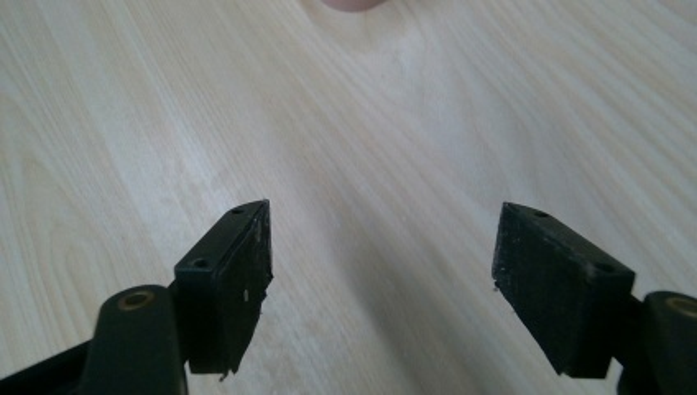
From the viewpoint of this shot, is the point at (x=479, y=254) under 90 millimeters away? No.
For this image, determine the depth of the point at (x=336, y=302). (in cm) 14.4 centimeters.
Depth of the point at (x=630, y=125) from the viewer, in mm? 145 millimeters.
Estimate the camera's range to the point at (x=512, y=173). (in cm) 14.6 centimeters.
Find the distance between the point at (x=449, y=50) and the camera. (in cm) 15.9 centimeters.
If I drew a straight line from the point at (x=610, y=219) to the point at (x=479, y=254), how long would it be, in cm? 5.3 centimeters.
